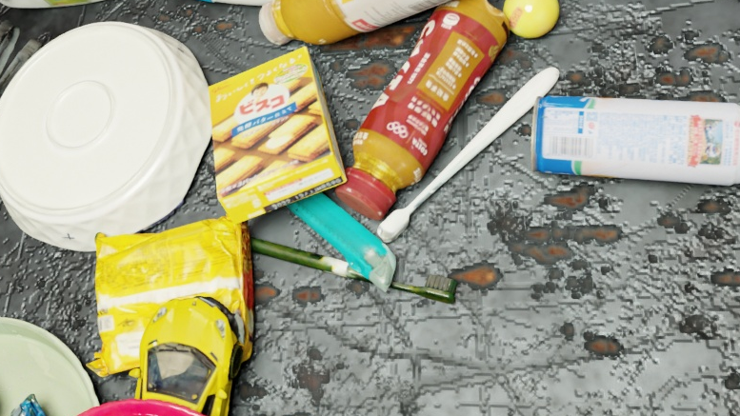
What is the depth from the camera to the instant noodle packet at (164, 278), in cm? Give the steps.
Edges: (94, 294), (253, 294)
Physical span parallel to the image plane ≈ 11.5 cm
Span in the image = 253 - 94 = 159 px
Focal length ≈ 870 px
Distance from the camera = focal length × physical span / span in the image = 870 × 11.5 / 159 = 62.9 cm
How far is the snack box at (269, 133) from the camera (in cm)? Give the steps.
Edges: (243, 72), (292, 203)
Physical span parallel to the image plane ≈ 10.5 cm
Span in the image = √((292 - 243)² + (203 - 72)²) = 140 px
Distance from the camera = focal length × physical span / span in the image = 870 × 10.5 / 140 = 65.2 cm
